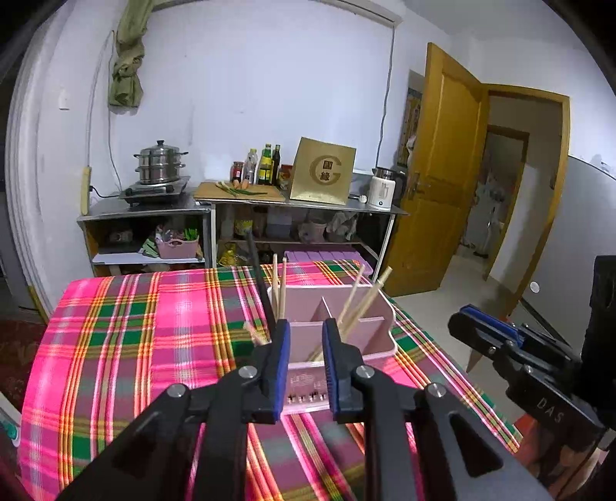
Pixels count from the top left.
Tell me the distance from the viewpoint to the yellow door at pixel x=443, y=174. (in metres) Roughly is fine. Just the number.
1.4
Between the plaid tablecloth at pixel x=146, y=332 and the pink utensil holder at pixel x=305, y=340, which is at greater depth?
plaid tablecloth
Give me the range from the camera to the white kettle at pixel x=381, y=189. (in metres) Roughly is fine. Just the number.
1.2
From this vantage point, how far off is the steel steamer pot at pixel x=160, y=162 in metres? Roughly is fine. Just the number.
0.9
